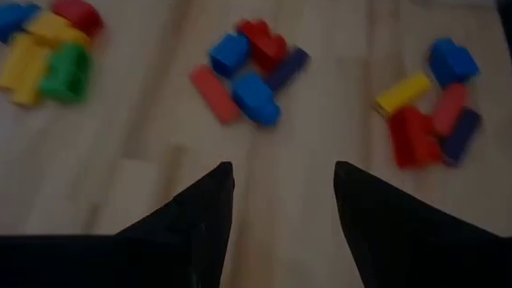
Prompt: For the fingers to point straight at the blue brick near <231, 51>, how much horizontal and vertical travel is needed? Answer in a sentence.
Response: Move 1.8 in left and 0.8 in up to align with the blue brick near <231, 51>.

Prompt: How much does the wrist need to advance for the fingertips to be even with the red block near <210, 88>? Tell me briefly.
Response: 9.5 in in the pointing direction.

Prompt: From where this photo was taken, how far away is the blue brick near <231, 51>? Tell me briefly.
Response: Estimated at 13.6 in.

